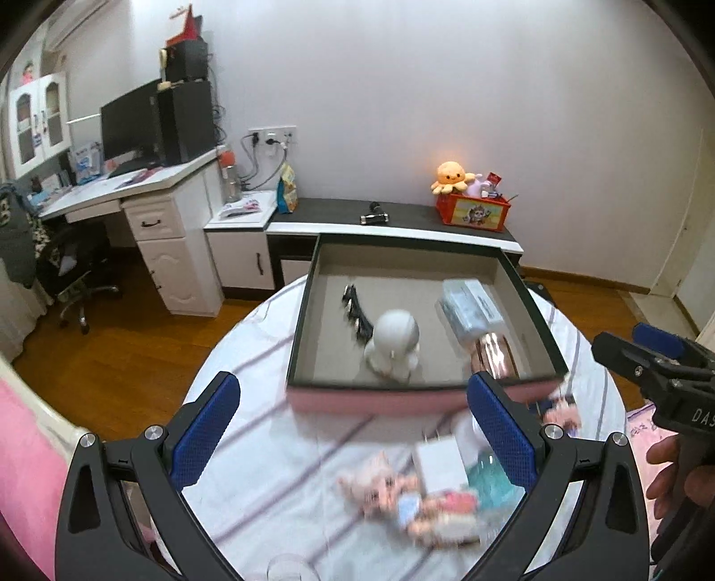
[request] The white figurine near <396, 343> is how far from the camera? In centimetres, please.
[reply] 23.9 cm
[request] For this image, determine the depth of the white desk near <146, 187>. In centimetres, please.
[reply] 78.9 cm
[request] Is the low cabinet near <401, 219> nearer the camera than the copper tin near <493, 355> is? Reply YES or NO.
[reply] NO
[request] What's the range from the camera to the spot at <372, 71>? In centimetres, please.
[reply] 95.1 cm
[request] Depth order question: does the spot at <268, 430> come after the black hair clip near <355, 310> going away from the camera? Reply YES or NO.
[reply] NO
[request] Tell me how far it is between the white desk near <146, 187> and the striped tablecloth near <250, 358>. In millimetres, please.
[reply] 974 mm
